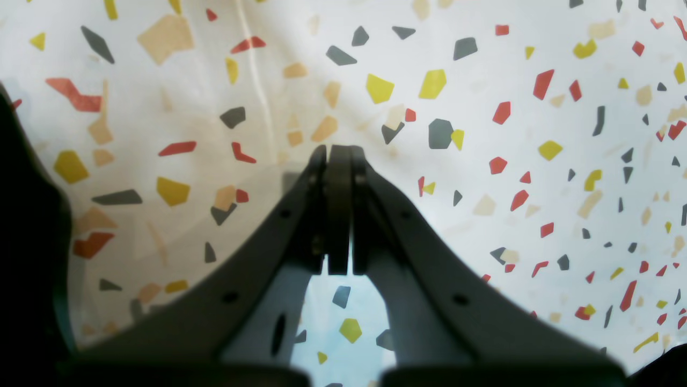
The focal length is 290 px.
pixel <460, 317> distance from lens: 5.4 centimetres.
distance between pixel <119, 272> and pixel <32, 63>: 8.7 centimetres.
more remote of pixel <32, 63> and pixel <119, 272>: Pixel <119, 272>.
